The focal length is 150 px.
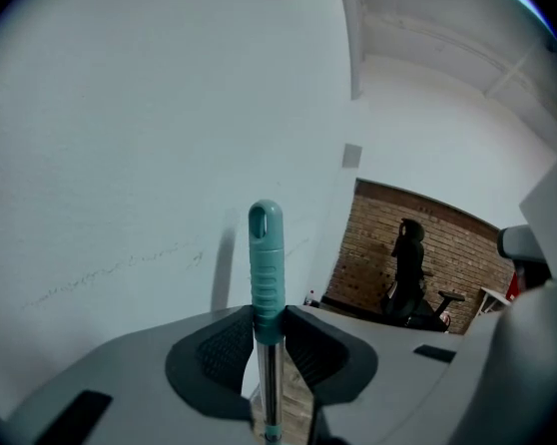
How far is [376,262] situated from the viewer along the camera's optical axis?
1.442 metres

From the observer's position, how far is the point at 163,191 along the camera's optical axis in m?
0.058

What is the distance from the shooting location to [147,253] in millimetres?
56

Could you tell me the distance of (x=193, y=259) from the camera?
0.276 feet

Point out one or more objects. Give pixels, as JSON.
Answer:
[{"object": "mop", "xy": [266, 269]}]

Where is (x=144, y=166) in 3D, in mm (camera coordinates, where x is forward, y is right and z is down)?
(47, -55, -25)

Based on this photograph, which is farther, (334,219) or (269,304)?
(334,219)

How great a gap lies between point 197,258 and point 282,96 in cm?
16.9

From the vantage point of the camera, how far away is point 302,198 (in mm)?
296

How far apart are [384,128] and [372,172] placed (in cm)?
48.5

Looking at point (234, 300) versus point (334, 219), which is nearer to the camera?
point (234, 300)

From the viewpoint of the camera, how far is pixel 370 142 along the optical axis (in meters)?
1.266

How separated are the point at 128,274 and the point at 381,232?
1.804 meters

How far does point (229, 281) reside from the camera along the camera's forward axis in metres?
0.127

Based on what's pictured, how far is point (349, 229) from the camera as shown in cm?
155.3

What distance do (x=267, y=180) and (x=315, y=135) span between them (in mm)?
209

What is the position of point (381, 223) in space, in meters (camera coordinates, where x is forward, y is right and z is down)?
(1.432, 1.084, 0.002)

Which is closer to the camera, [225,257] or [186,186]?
[186,186]
